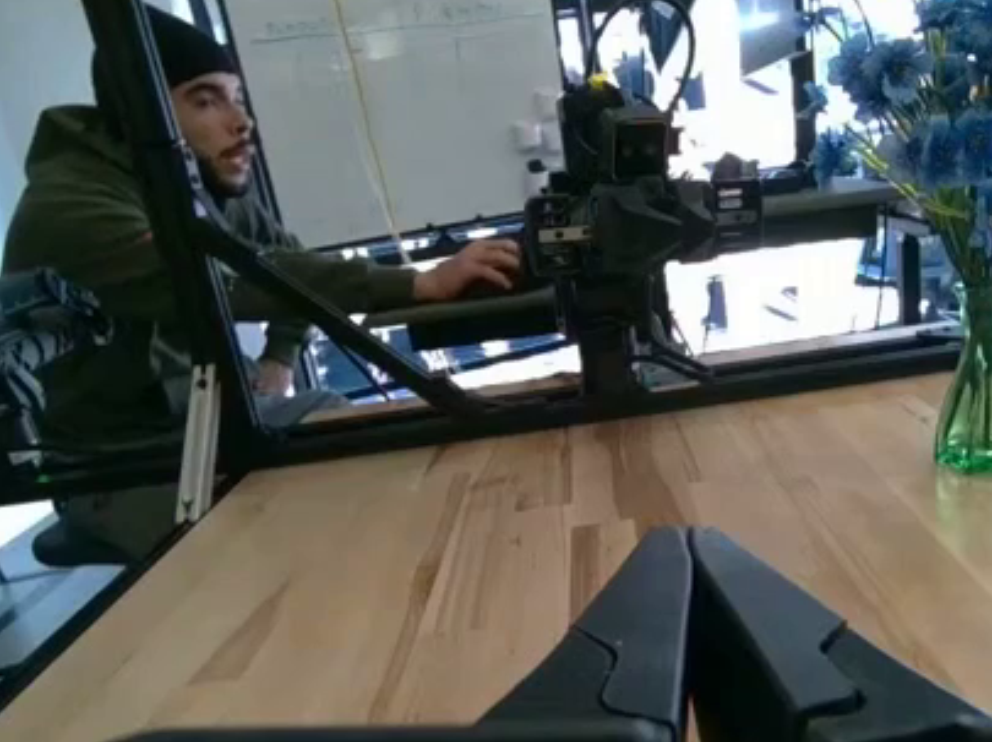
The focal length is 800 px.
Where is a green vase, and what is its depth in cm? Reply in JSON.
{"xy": [980, 434], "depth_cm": 54.2}
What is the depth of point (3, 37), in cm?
280.6
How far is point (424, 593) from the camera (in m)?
0.495
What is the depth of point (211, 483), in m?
0.694
